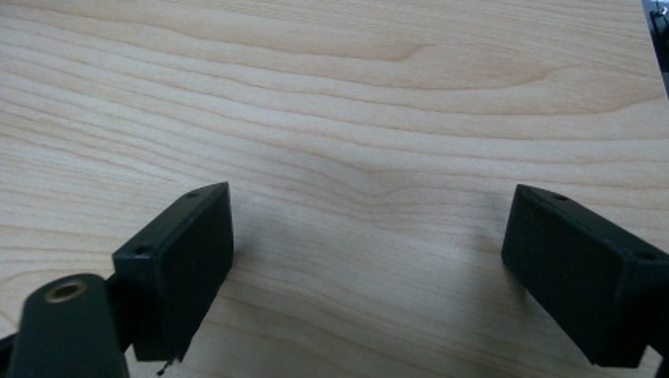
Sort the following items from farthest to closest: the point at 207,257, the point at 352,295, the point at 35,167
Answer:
the point at 35,167 > the point at 352,295 > the point at 207,257

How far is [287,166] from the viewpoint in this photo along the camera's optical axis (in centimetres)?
11.7

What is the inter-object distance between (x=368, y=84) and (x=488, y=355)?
0.100 meters

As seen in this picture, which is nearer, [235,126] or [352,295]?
[352,295]

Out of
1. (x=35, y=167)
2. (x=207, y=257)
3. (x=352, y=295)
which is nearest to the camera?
(x=207, y=257)

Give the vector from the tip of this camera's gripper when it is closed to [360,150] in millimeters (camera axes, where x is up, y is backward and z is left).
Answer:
(20, -8, 0)

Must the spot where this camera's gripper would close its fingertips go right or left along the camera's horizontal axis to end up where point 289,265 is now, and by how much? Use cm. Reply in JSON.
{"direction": "left", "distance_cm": 2.2}

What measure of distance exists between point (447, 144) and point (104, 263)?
0.117 meters

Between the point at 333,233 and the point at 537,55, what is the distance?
0.114 metres

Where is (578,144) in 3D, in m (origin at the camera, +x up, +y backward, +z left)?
(0.016, -0.121, -0.087)

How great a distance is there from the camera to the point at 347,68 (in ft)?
0.452

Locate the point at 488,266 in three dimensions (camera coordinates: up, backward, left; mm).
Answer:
(-23, -101, -46)

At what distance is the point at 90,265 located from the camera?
0.338ft

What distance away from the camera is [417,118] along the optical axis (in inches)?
4.96

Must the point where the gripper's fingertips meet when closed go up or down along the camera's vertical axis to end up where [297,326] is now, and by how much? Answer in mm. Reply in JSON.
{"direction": "down", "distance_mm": 32}

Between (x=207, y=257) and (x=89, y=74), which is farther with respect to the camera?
(x=89, y=74)

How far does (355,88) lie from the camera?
0.436 ft

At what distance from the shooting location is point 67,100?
0.132 metres

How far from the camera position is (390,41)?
14.4cm

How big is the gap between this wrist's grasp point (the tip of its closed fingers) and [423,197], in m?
0.021

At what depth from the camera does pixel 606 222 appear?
0.224 feet

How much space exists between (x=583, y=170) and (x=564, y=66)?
0.161 ft

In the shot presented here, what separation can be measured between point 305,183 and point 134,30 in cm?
10.9

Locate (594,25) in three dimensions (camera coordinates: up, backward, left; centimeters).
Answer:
(7.1, -14.8, -11.3)

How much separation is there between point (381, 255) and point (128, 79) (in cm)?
12.0

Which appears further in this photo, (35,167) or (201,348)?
(35,167)

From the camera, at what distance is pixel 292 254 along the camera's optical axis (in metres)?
0.104
